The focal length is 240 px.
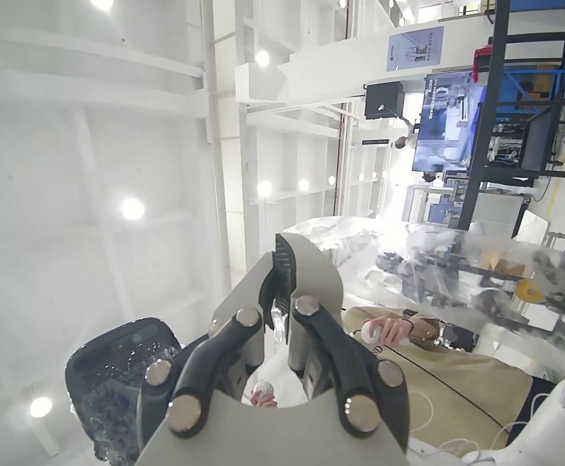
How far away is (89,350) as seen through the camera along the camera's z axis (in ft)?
1.03

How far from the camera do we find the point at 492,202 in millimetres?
2962

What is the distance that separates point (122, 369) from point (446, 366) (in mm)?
741

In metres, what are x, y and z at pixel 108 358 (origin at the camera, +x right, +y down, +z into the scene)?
(-0.237, 0.172, 0.315)

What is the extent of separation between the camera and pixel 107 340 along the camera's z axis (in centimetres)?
32.8

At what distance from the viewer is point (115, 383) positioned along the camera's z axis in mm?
299

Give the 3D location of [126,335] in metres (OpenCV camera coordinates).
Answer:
(-0.227, 0.152, 0.340)

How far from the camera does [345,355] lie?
0.07 metres

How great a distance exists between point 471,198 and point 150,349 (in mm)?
714

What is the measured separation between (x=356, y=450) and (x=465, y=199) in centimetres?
66.0

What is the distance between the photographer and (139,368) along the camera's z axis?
1.038 feet

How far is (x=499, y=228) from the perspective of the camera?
292.8cm

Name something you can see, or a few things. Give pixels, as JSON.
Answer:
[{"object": "clear plastic bag", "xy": [421, 265]}]

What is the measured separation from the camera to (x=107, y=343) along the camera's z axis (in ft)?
1.07
